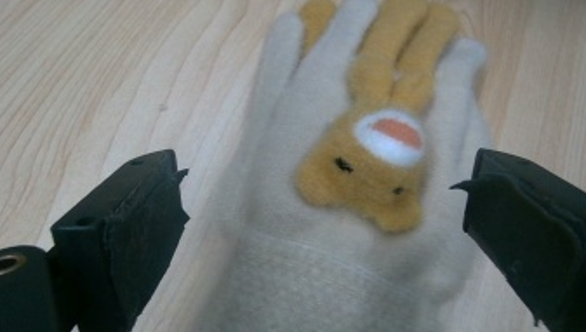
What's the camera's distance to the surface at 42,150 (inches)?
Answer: 6.7 inches
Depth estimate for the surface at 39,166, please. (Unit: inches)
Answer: 6.5 inches
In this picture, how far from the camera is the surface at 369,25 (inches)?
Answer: 7.0 inches
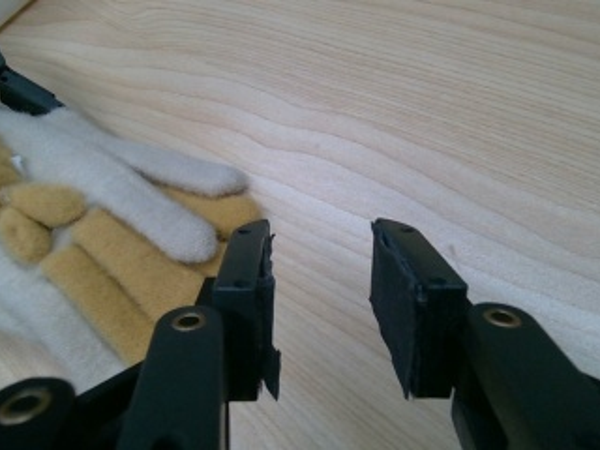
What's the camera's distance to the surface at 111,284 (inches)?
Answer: 5.8 inches
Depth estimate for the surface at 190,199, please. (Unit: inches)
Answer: 7.0 inches
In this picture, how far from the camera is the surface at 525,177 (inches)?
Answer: 6.4 inches
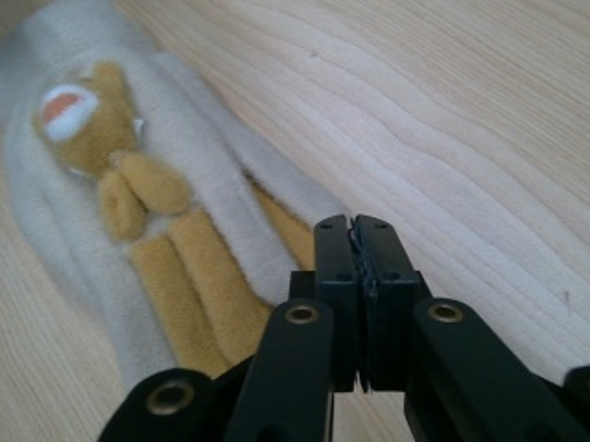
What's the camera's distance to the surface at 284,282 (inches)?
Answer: 5.9 inches
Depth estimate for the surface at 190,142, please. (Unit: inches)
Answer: 6.4 inches
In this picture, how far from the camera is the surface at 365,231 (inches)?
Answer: 3.7 inches
